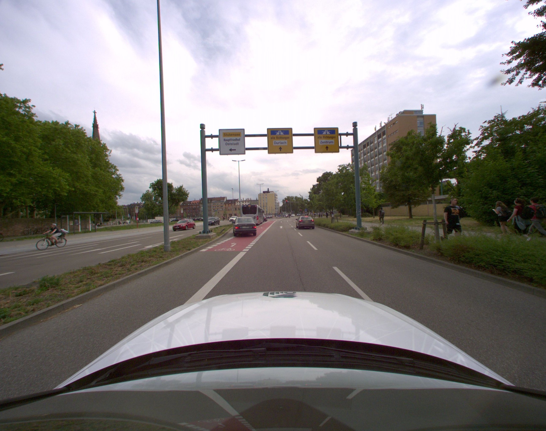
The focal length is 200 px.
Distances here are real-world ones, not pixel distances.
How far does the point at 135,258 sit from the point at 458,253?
399 inches

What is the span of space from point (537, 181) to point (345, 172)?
32.5 meters

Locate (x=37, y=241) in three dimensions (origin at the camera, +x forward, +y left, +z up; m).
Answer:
(17.54, 20.58, -2.32)

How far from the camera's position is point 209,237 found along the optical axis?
13.2 m

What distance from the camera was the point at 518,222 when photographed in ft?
25.2

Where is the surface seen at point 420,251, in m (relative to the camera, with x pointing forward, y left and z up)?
(7.24, -5.09, -1.31)

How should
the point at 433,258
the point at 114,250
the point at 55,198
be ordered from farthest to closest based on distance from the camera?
the point at 55,198 > the point at 114,250 > the point at 433,258

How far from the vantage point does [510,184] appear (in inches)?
489

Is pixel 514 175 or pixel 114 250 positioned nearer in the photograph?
pixel 114 250

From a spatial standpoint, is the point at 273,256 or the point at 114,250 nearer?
the point at 273,256

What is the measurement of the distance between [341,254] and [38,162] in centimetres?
3111

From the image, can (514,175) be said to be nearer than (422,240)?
No

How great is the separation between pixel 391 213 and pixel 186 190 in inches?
1972

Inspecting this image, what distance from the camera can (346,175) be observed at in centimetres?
4675

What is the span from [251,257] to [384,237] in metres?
7.58

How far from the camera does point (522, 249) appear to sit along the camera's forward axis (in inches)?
165

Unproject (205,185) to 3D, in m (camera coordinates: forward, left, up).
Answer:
(13.85, 4.82, 1.95)

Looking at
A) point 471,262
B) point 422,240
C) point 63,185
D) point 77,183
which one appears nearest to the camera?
point 471,262

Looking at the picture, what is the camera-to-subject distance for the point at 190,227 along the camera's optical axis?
28.7 meters

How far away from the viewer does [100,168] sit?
39.4 m

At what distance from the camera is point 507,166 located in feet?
43.9

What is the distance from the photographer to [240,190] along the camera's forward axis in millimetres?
40159

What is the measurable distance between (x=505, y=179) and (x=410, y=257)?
13.3m
